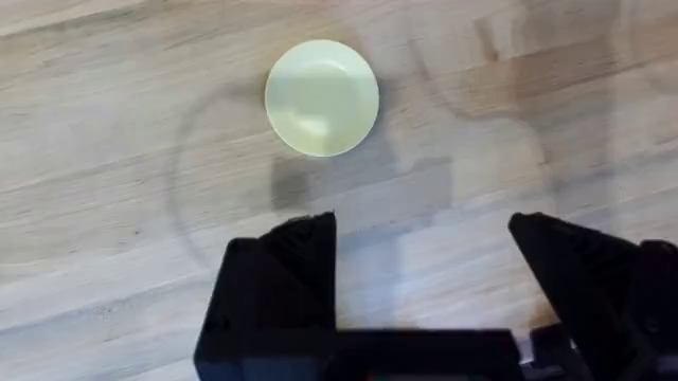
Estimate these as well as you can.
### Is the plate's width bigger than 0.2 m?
No.

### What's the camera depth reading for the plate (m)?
Approx. 0.393 m.

